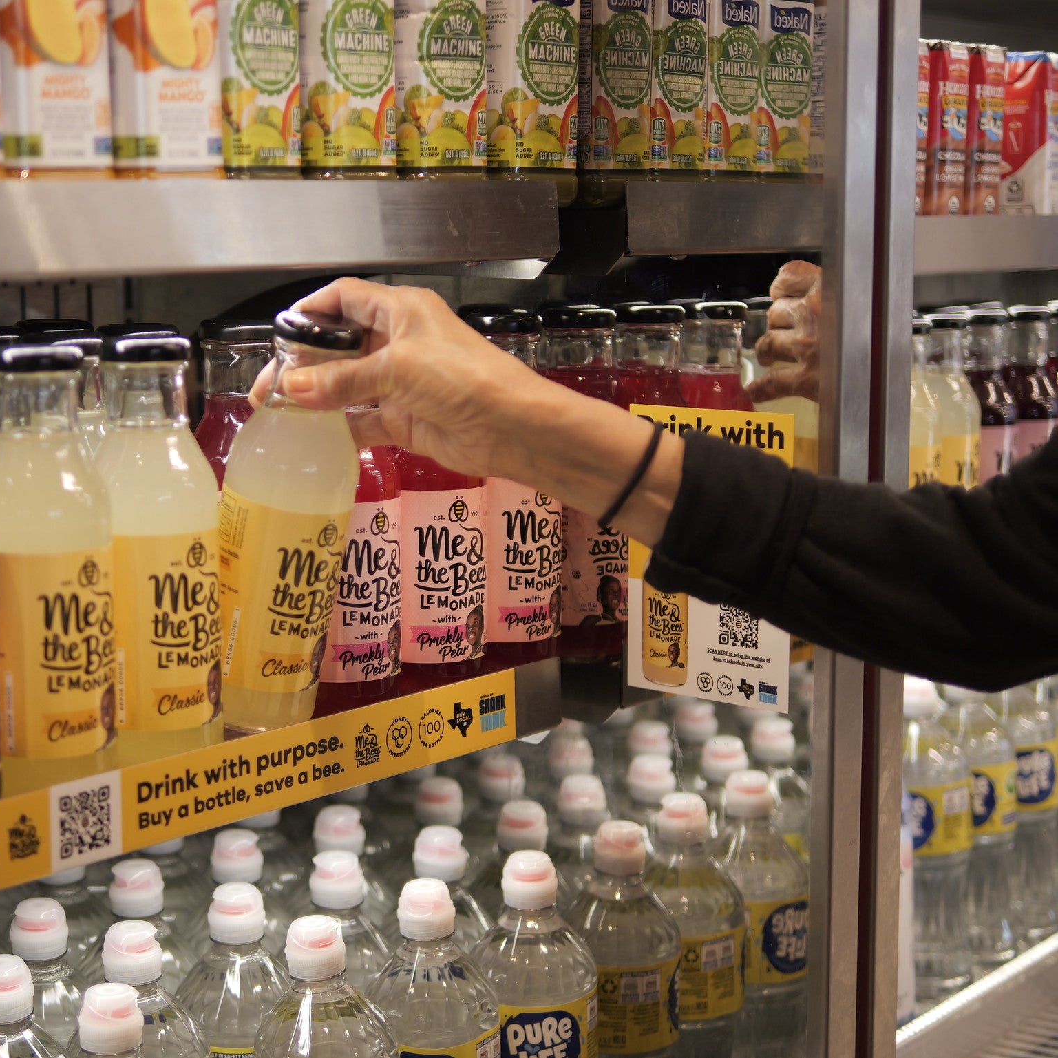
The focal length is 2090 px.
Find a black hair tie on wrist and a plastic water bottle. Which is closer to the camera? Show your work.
Black hair tie on wrist: pixel (632, 479), depth ≈ 100.5 cm
Plastic water bottle: pixel (935, 842), depth ≈ 150.2 cm
Comparison: 100.5 < 150.2
Answer: black hair tie on wrist
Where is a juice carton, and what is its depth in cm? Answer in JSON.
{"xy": [947, 130], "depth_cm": 140.7}
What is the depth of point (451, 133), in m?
1.052
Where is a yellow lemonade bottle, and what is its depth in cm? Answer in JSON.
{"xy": [48, 573], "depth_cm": 88.3}
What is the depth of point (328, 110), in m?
1.001
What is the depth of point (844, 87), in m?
1.155
